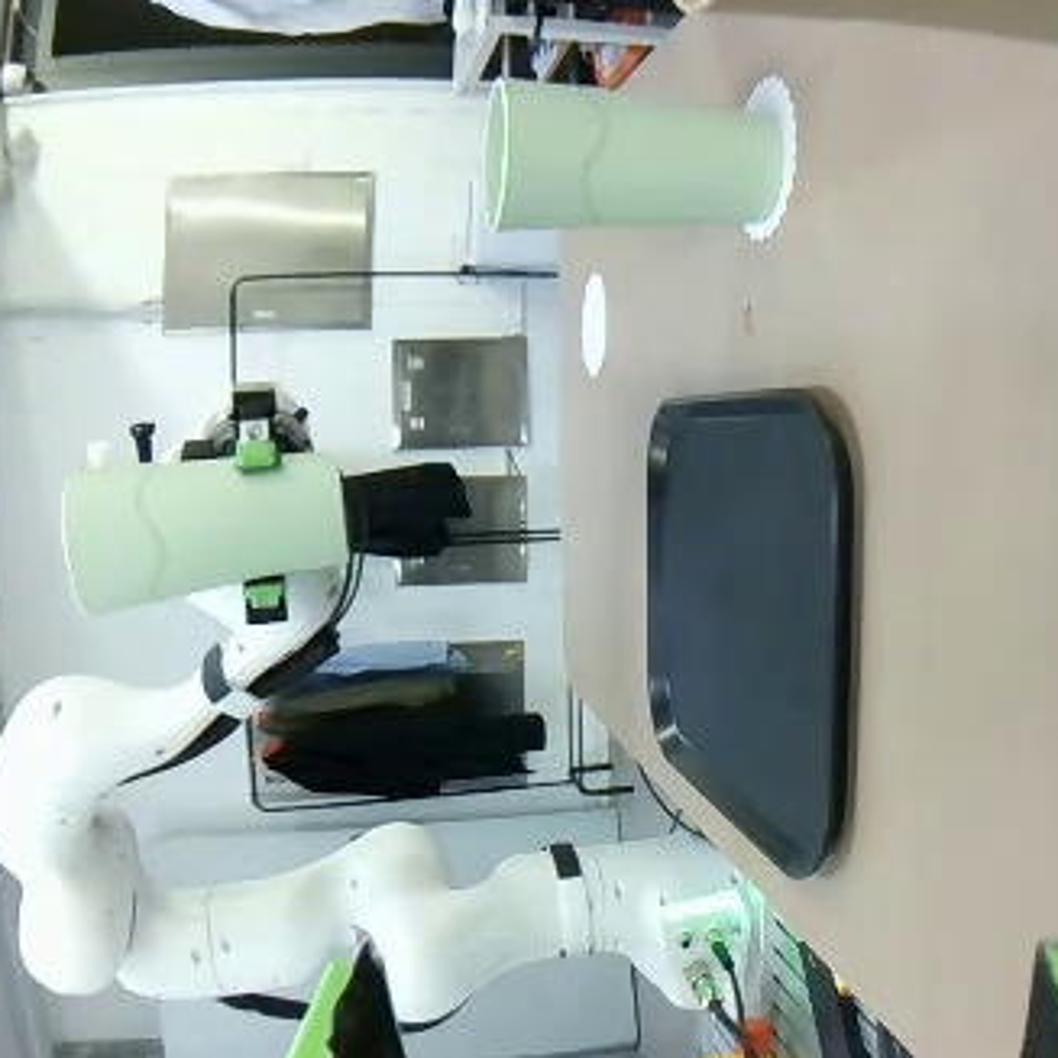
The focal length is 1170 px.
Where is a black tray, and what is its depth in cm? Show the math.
Position in the image: (752, 483)
Endpoints: (750, 396), (750, 836)
Size in pixels = 836 - 396 = 440 px
Real size ≈ 26.1 cm
Distance from the camera = focal length · real size / size in pixels = 1170 · 26.1 / 440 = 69.4 cm
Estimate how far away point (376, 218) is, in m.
4.147
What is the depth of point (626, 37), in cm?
293.8
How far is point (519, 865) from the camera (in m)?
1.135
